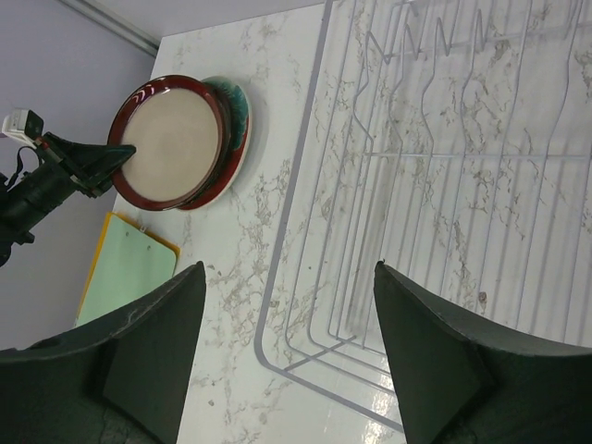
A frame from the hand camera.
1. Is the spot at (x=166, y=299) or is the spot at (x=541, y=184) the farther one from the camera?
The spot at (x=541, y=184).
2. Is the spot at (x=568, y=284) or is the spot at (x=206, y=234) the farther one from the camera?
The spot at (x=206, y=234).
3. Is the spot at (x=303, y=420) or is the spot at (x=569, y=326) the farther one from the camera?
The spot at (x=303, y=420).
4. The spot at (x=303, y=420) is how far from the spot at (x=206, y=234)? A rough figure will do.
29 centimeters.
5. Judging from the image, how far is the spot at (x=166, y=299) from the spot at (x=568, y=284)? A rough figure will do.
31 centimeters.
